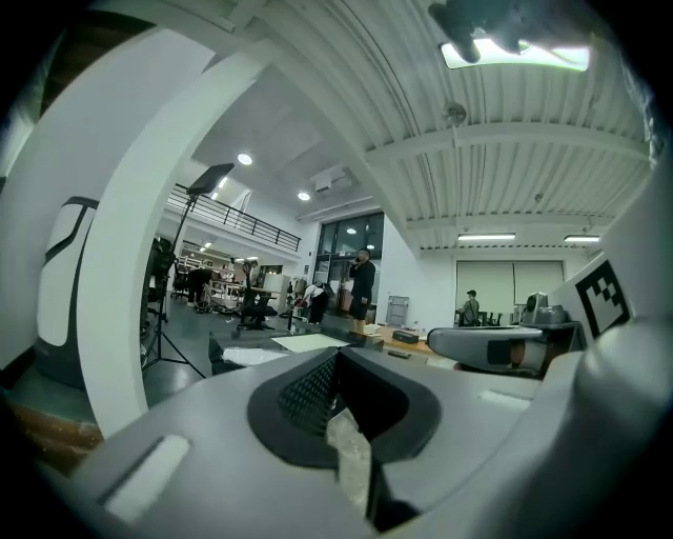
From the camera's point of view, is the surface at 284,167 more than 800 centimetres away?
no

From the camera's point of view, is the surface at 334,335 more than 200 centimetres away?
no

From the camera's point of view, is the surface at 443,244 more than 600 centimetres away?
no

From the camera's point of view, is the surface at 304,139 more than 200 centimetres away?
yes

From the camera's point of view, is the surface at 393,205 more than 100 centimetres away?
yes

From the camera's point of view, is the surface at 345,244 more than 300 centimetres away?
yes

